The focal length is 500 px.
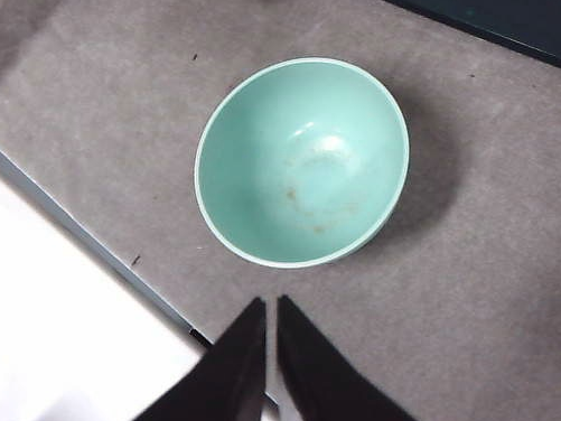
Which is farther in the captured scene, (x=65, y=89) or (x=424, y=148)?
(x=65, y=89)

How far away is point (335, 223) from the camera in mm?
311

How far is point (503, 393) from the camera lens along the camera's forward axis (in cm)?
26.3

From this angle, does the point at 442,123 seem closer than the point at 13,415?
Yes

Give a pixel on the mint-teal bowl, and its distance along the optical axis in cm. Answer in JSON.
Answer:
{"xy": [301, 160], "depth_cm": 32.7}

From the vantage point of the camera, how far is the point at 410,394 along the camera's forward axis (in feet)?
0.908

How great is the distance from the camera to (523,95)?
0.970 ft

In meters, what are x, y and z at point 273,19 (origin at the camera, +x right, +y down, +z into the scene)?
(-0.005, -0.140, 0.366)

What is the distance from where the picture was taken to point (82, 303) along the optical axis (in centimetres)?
35.6

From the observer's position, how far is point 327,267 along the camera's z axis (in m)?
0.310

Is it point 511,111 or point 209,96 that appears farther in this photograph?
point 209,96

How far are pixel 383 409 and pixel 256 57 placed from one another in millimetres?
321

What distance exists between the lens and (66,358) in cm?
34.9

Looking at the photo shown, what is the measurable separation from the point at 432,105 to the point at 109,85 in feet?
0.819

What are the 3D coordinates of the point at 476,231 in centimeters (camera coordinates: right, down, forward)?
(10.9, 1.1, 28.6)

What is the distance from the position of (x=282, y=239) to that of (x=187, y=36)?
18.9 centimetres

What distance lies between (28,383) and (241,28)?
296 millimetres

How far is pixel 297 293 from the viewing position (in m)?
0.312
